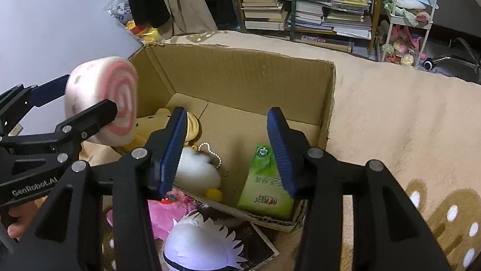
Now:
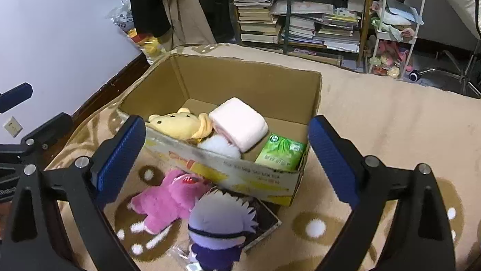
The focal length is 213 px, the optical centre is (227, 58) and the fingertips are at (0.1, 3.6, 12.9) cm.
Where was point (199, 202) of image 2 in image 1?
[176, 227]
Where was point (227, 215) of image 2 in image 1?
[207, 248]
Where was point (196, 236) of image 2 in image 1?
[171, 267]
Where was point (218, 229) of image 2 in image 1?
[196, 265]
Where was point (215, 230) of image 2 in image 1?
[193, 265]
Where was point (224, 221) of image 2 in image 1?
[202, 256]
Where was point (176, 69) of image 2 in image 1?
[154, 60]
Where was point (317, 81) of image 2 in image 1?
[328, 72]
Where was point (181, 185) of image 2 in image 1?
[155, 204]
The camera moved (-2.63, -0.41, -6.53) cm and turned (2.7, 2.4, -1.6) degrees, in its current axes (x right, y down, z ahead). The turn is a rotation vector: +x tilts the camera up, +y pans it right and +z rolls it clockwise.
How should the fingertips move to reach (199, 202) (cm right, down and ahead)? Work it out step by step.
In image 1: (176, 227)
Lens distortion: too large to triangulate
Depth ≈ 20.0 cm
Right of the camera ≈ -3.2 cm
Down from the camera ≈ 16.4 cm
From the fingertips = (right, down, depth) − fingertips = (-3.2, 16.4, 20.0) − (0.1, 3.6, 12.9) = (-3.3, 12.8, 7.1) cm
Would the fingertips close on that exact spot? no
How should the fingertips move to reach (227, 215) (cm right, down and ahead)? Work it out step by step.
In image 1: (207, 248)
Lens distortion: too large to triangulate
Depth ≈ 17.6 cm
Right of the camera ≈ 0.0 cm
Down from the camera ≈ 16.2 cm
From the fingertips = (right, down, depth) − fingertips = (0.0, 16.2, 17.6) − (0.1, 3.6, 12.9) = (-0.1, 12.6, 4.7) cm
Would the fingertips close on that exact spot? no
